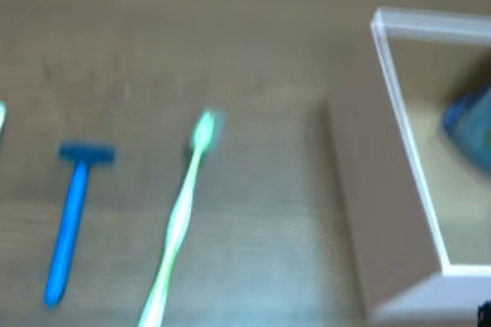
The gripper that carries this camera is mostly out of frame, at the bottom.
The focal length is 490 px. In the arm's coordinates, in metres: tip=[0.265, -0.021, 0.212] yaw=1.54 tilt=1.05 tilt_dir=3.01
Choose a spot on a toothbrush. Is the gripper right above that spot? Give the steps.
Toothbrush: at (206, 129)
Spot straight below the gripper: below the picture
Error right in the picture ≈ 0.010 m
Error up in the picture ≈ 0.187 m
Picture right, in the arm's axes = (cos(yaw), sin(yaw)) = (cos(1.54), sin(1.54)) = (0.031, 1.000)
Picture up, in the arm's axes = (-sin(yaw), cos(yaw)) = (-1.000, 0.031)
Move = error right × picture right + error up × picture up = 0.010 × (0.031, 1.000) + 0.187 × (-1.000, 0.031) = (-0.187, 0.016) m
Target = tip + move = (0.265, -0.021) + (-0.187, 0.016) = (0.078, -0.005) m
Distance to move = √((-0.187)² + 0.016²) = 0.188 m
Lined up (within 0.02 m)? 0.188 ≥ 0.02, so no
